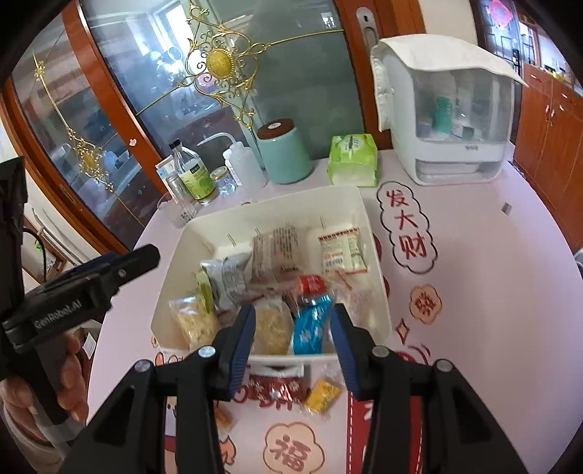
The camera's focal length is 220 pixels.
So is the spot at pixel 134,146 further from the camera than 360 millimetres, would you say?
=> yes
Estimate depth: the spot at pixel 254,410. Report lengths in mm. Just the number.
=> 243
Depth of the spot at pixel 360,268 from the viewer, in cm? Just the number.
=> 31.3
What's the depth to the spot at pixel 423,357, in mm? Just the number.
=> 223
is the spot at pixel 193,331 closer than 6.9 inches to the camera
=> no
